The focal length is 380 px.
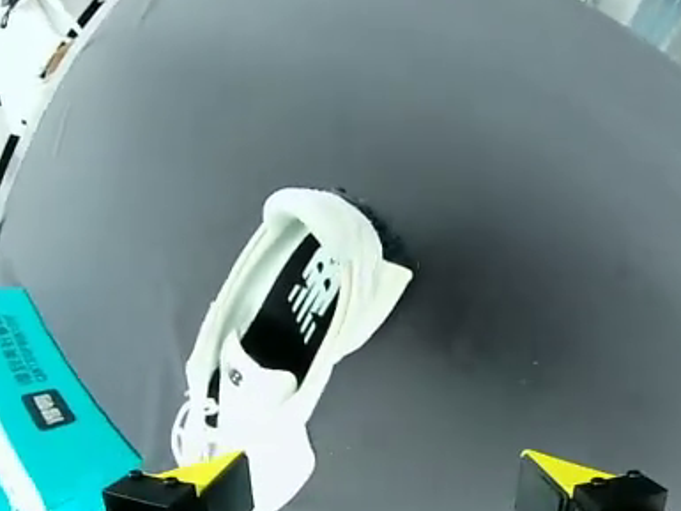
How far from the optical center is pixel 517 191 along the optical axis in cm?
25.8

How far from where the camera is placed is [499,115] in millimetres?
271

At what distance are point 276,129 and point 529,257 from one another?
0.238 metres

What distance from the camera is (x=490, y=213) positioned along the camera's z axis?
0.859ft

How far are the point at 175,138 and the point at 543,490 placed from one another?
16.32 inches

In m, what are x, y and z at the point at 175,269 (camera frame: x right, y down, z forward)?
(-0.157, 0.009, 0.333)

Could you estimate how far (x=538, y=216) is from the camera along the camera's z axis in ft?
0.824

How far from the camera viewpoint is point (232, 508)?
8.5cm

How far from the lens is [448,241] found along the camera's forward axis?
267 millimetres

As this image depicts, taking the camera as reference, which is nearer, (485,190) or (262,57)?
(485,190)

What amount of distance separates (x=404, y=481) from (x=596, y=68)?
0.400m

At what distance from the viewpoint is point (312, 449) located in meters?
0.271

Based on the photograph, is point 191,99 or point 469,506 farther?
point 191,99

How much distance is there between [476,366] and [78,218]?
1.589 ft

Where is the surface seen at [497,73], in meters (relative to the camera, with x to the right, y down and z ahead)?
(0.128, -0.164, 0.277)

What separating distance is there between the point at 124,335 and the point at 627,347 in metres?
0.467

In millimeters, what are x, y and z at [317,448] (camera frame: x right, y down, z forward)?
(-22, 153, 271)

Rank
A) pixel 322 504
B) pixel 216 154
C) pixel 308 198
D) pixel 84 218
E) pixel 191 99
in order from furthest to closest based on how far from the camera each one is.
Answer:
pixel 84 218 → pixel 191 99 → pixel 216 154 → pixel 322 504 → pixel 308 198

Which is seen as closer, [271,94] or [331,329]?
[331,329]

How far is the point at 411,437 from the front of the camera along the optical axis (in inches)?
9.93

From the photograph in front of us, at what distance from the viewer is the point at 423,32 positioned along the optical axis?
30.2 centimetres

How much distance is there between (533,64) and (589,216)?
146 mm

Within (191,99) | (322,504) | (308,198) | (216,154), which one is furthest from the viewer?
(191,99)
